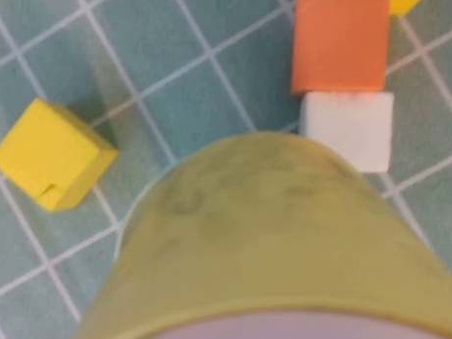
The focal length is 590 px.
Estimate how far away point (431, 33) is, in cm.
26.6
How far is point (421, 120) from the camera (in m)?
0.269
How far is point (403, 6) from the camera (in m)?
0.252
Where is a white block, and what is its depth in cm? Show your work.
Location: (352, 123)
Endpoints: (301, 131), (391, 132)
Size in the image = √((391 - 301)² + (132 - 131)²) = 90 px
Actual size ≈ 3.6 cm
Distance from the camera = focal length · actual size / size in the image = 590 · 3.6 / 90 = 23.6 cm
